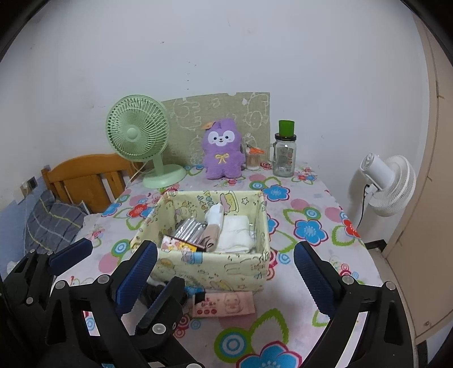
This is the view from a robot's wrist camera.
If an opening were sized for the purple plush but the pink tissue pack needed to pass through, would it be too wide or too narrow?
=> too wide
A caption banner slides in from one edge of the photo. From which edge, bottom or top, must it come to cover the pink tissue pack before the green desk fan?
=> bottom
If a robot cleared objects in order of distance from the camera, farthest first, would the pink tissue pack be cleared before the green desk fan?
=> no
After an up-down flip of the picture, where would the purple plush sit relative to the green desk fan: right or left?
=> right
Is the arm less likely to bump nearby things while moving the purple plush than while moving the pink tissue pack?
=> no
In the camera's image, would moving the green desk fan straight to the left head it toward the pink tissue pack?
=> no
